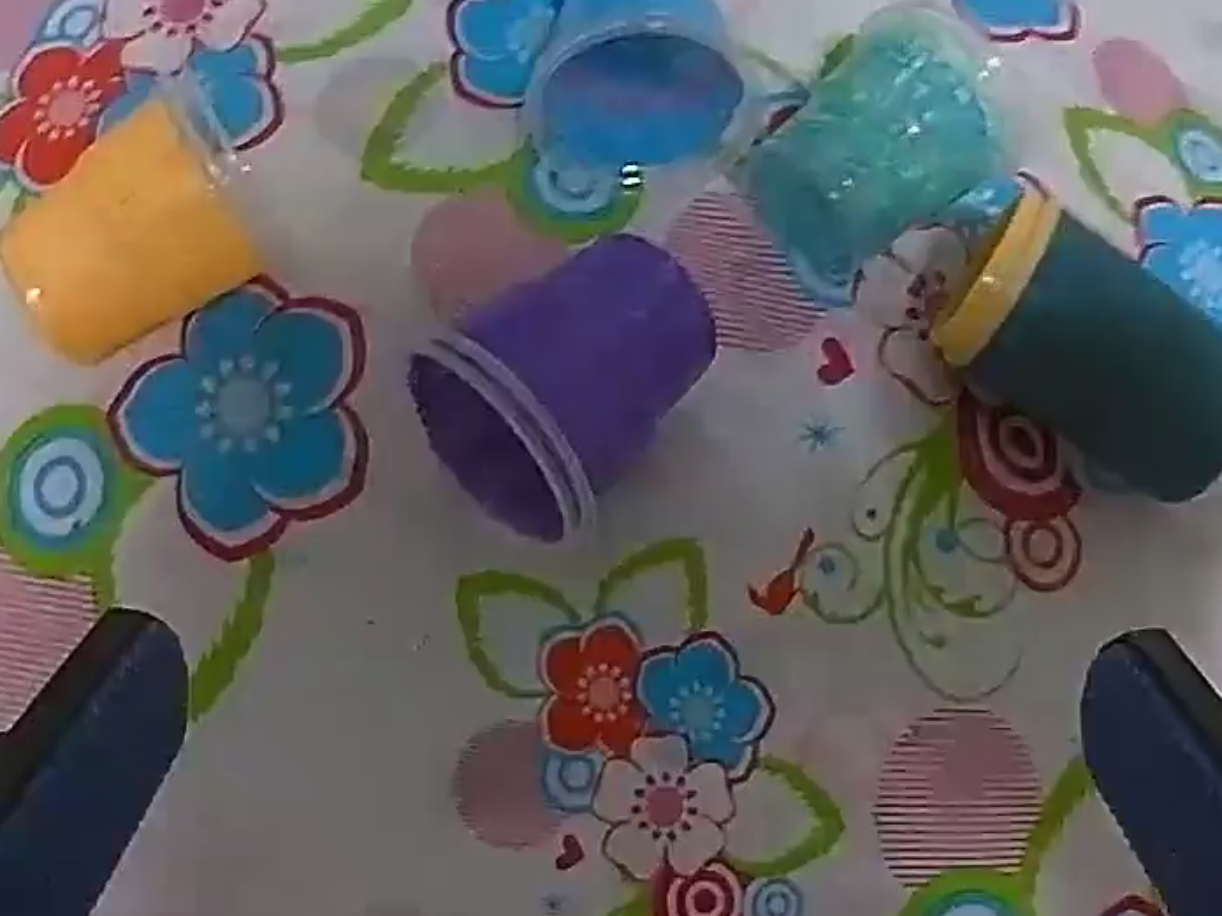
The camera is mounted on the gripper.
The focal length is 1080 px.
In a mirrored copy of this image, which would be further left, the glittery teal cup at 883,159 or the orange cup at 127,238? The glittery teal cup
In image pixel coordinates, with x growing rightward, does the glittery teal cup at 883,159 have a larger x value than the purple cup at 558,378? Yes
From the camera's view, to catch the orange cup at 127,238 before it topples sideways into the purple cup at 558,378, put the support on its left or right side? Right
